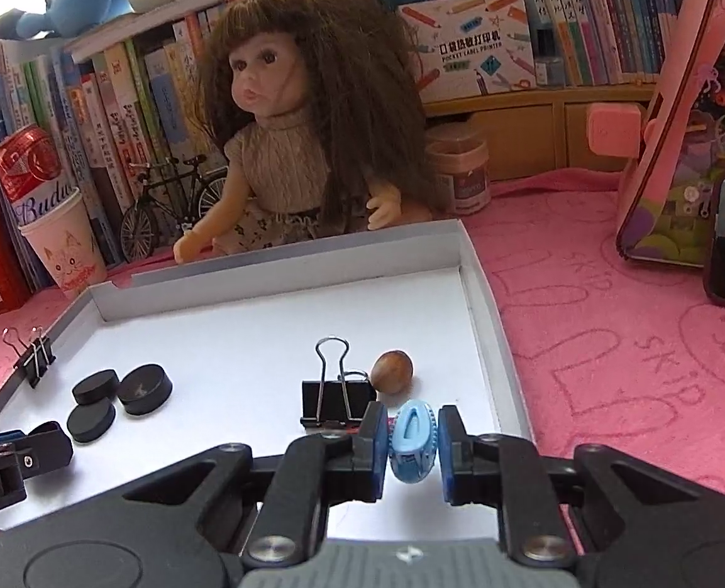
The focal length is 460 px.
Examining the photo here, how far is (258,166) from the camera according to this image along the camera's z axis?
368 mm

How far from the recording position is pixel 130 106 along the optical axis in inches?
17.04

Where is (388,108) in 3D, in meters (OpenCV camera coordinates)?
(0.017, -0.134, 0.320)

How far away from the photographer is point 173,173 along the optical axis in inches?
18.36

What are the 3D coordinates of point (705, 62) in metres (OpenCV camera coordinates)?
(0.189, -0.134, 0.188)

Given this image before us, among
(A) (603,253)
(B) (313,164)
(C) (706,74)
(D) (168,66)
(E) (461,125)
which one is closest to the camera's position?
(C) (706,74)

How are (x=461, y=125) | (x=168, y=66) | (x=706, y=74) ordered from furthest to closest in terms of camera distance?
(x=168, y=66)
(x=461, y=125)
(x=706, y=74)

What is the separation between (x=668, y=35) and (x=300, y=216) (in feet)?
1.477

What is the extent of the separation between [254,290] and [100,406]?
0.455 feet

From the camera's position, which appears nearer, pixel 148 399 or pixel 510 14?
pixel 148 399

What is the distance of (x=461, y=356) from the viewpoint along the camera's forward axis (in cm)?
23.9

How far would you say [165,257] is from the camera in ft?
1.498

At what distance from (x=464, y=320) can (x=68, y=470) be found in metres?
0.248

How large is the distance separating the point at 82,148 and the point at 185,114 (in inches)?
5.14

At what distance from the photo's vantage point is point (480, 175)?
0.384 m

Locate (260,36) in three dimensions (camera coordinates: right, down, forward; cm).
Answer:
(-7.8, -18.5, 29.8)

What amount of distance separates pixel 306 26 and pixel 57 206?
29.9 centimetres

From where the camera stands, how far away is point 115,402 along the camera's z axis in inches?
10.26

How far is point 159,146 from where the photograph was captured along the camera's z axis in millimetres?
464

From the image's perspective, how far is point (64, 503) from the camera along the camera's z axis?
0.195m

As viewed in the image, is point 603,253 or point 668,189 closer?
point 668,189

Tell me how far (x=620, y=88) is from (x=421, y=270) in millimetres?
294

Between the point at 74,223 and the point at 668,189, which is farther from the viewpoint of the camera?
the point at 74,223
